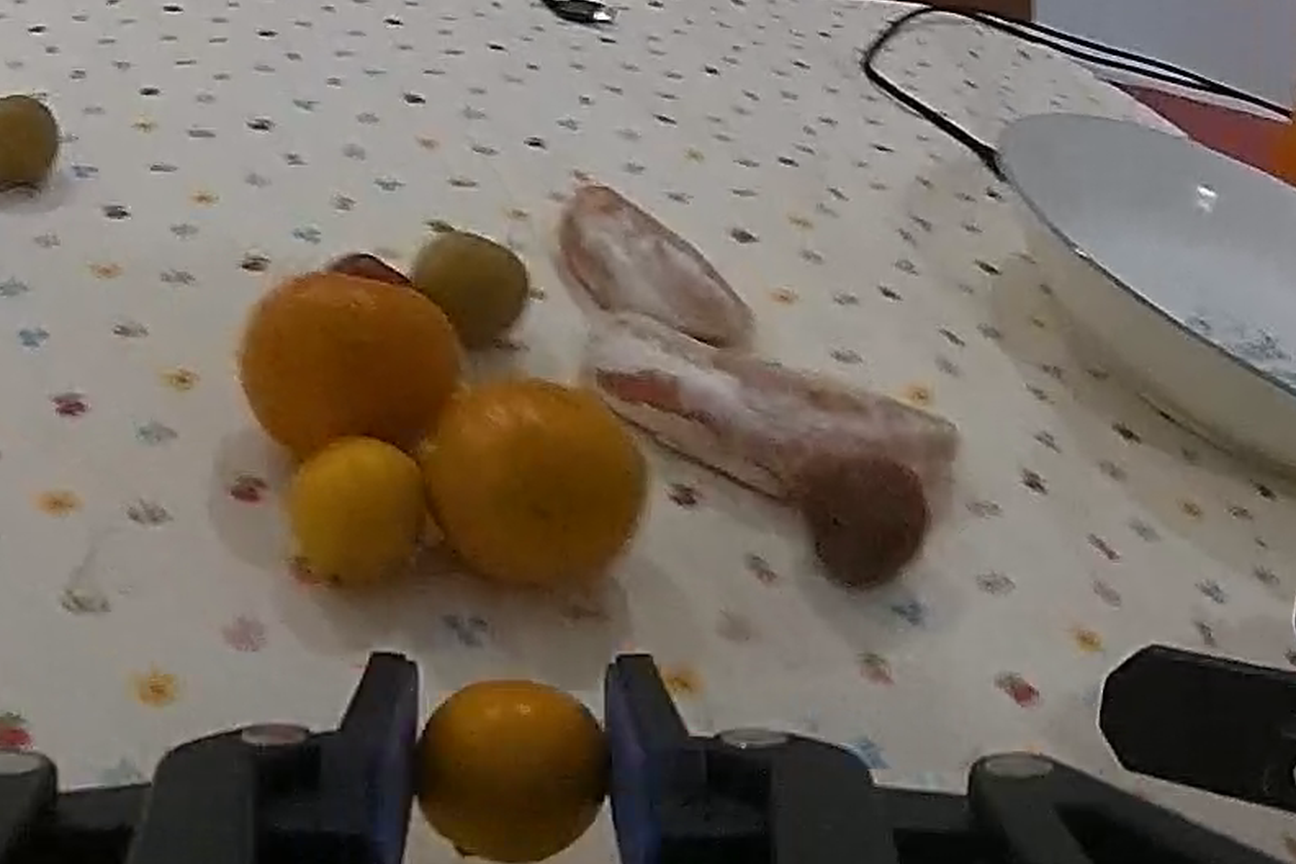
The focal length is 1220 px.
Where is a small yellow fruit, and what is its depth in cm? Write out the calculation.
Pixel: (352, 503)
Opposite edges: (355, 439), (355, 585)
Span in the image = 585 - 439 = 146 px
Actual span: about 2.6 cm
Distance from the camera = focal length * actual span / span in the image = 1220 * 2.6 / 146 = 21.7 cm
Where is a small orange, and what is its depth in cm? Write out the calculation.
Pixel: (334, 355)
Opposite edges: (239, 372), (460, 348)
Span in the image = sqrt((460 - 239)^2 + (372 - 348)^2) = 222 px
Actual span: about 4.3 cm
Distance from the camera = focal length * actual span / span in the image = 1220 * 4.3 / 222 = 23.6 cm
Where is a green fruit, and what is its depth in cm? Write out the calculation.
Pixel: (470, 274)
Opposite edges: (434, 236), (512, 324)
Span in the image = sqrt((512 - 434)^2 + (324 - 236)^2) = 118 px
Actual span: about 2.8 cm
Distance from the camera = focal length * actual span / span in the image = 1220 * 2.8 / 118 = 28.9 cm
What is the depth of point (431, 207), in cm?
34.9
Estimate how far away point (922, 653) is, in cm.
22.5
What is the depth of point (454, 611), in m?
0.217
